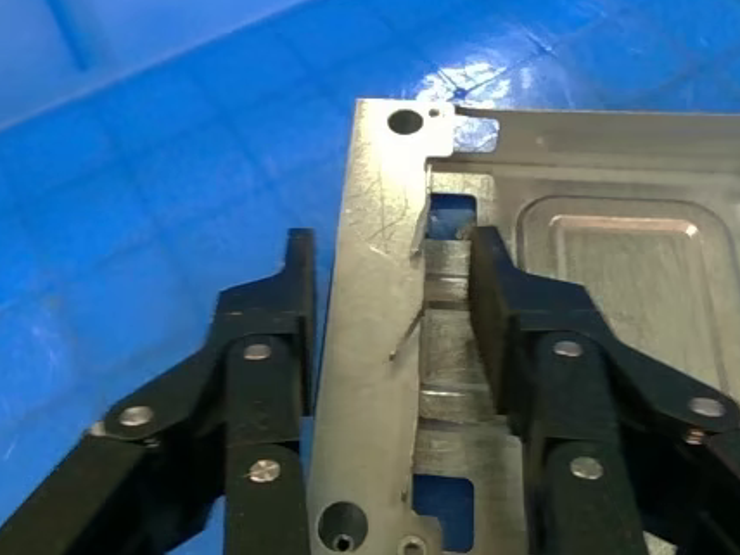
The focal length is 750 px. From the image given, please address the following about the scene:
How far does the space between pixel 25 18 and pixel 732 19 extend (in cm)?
25.9

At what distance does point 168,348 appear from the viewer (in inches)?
8.50

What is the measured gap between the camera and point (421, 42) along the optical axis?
0.29 metres

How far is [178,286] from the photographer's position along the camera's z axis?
0.748ft

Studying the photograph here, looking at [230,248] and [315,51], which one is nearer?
[230,248]

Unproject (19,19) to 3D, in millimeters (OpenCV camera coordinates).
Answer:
(-120, -88, 248)

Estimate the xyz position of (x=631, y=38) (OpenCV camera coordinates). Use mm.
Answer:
(98, -90, 282)

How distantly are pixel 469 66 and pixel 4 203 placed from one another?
0.17 metres

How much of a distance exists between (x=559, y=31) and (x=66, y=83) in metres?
0.19

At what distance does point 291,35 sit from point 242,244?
0.10 m

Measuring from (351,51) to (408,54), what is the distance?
0.02 m

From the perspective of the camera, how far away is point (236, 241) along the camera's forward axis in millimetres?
237

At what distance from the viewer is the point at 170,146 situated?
263 millimetres

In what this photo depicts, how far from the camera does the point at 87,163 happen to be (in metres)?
0.26

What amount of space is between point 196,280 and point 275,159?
0.177ft

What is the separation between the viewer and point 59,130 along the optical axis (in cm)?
27.2

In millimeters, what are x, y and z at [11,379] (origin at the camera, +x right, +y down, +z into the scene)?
(-103, 29, 213)

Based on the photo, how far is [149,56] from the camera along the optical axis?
0.29m

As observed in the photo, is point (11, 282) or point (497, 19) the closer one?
point (11, 282)

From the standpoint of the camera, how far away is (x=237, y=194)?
0.815 feet
